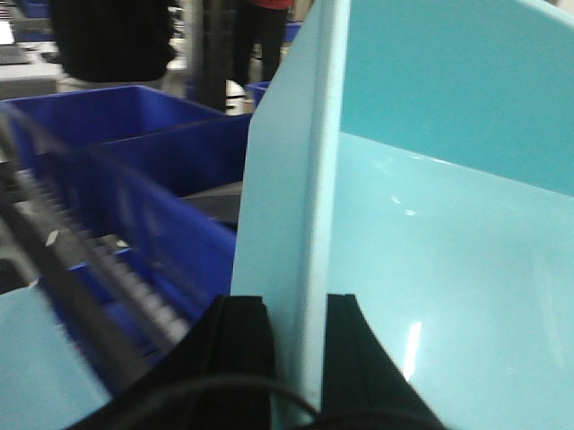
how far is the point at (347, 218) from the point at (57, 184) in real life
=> About 74.9 centimetres.
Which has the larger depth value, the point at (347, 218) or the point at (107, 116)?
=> That's the point at (107, 116).
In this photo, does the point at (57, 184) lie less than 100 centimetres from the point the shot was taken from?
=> Yep.
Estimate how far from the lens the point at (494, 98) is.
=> It's roughly 23.5 centimetres from the lens.
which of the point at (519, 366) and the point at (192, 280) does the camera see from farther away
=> The more distant is the point at (192, 280).
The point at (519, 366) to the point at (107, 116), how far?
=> Best guess: 103.8 centimetres.
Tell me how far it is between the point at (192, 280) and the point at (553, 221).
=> I get 42.4 centimetres.
